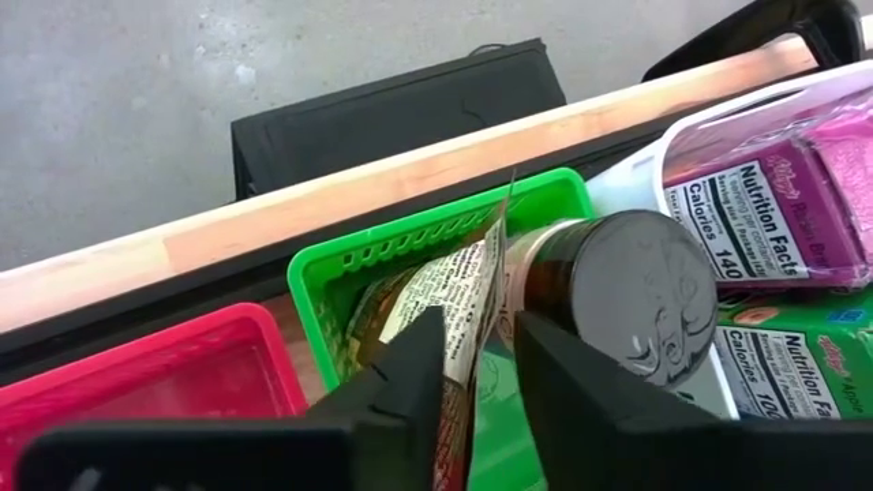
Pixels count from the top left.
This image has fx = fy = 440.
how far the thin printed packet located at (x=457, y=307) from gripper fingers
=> 0.3 inches.
